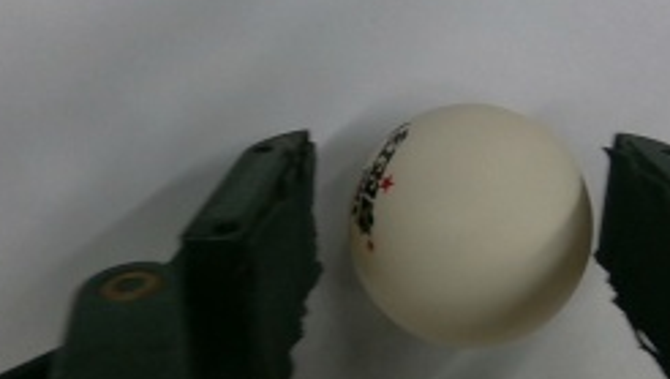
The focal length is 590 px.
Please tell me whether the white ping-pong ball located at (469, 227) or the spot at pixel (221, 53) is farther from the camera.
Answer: spot at pixel (221, 53)
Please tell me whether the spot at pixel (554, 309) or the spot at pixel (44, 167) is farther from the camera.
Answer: spot at pixel (44, 167)
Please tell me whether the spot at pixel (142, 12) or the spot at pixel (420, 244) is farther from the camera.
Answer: spot at pixel (142, 12)
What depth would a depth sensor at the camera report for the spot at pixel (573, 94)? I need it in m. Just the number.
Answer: 0.120
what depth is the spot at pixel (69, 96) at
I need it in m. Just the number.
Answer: 0.117
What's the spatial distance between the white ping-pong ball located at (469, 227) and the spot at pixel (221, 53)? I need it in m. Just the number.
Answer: 0.063
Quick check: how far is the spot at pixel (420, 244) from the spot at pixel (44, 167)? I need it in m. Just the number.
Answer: 0.073
